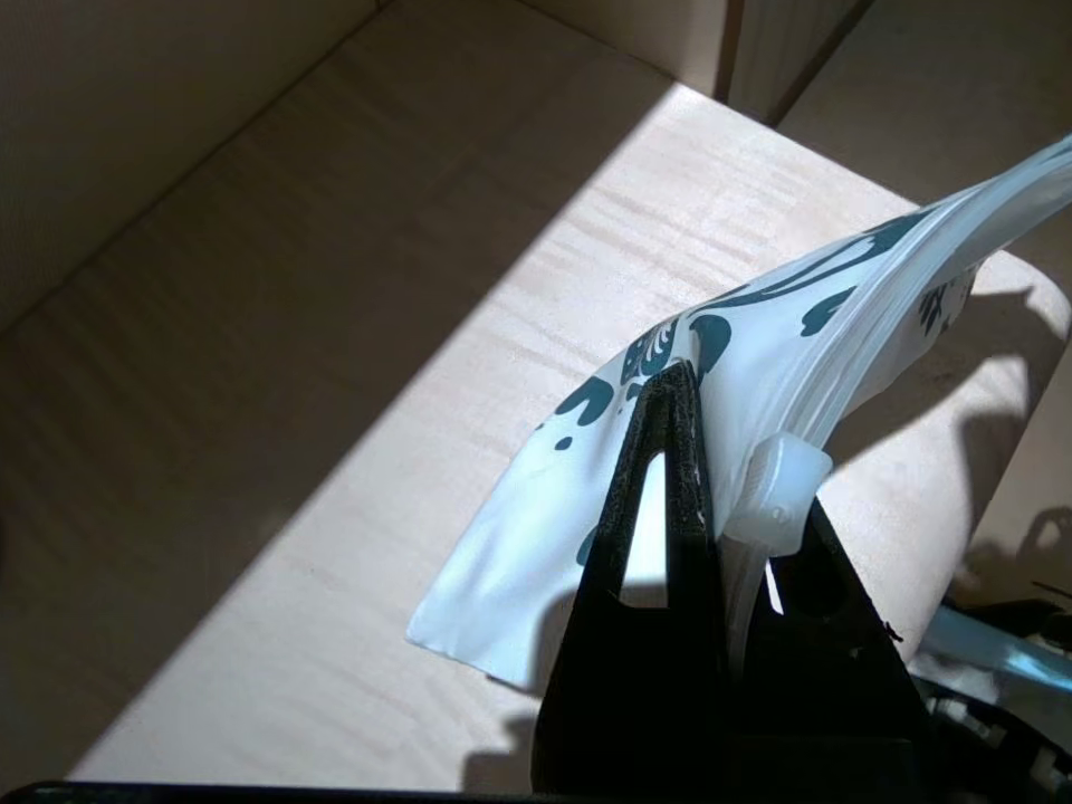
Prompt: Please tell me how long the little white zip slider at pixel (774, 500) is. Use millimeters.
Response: 14 millimeters

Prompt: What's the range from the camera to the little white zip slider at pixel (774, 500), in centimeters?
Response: 8.4 centimeters

